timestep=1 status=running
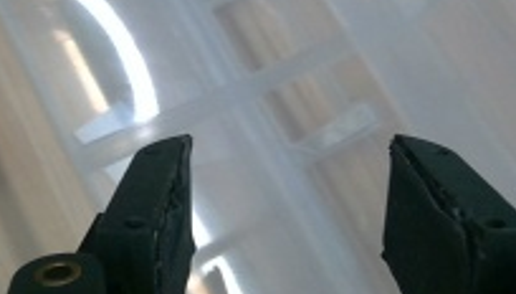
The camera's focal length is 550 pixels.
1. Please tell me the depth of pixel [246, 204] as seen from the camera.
11.9 inches.
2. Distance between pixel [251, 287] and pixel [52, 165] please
4.8 inches.
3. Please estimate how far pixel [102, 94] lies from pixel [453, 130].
8.6 inches.
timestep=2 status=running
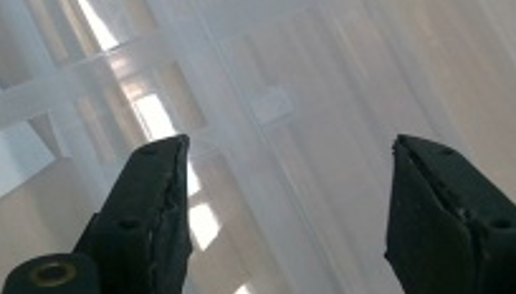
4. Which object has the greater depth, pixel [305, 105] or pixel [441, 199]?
Pixel [305, 105].
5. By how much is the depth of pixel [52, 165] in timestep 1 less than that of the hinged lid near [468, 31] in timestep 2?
2.0 inches.
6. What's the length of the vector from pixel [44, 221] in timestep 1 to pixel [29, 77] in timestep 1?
3.2 inches.
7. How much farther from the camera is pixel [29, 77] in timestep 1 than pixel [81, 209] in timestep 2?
1.7 inches.
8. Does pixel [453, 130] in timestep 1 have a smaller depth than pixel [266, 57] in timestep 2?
No.
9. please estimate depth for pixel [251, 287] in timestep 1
11.3 inches.
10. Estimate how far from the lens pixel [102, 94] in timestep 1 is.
11.9 inches.
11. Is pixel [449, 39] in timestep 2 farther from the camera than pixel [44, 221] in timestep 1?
Yes.
